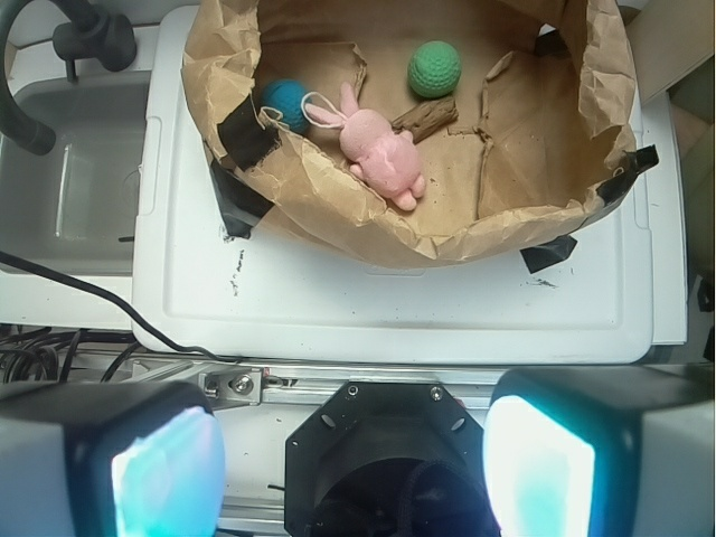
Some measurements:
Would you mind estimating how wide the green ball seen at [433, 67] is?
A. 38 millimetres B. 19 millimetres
A. 38 millimetres
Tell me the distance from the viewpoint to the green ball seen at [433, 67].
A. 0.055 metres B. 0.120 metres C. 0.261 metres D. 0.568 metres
C. 0.261 metres
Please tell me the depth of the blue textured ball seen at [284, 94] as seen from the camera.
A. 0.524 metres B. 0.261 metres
B. 0.261 metres
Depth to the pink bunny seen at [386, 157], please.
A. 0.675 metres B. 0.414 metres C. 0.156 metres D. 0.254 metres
D. 0.254 metres
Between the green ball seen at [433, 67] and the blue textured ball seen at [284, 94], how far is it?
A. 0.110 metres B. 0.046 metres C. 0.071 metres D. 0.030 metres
A. 0.110 metres
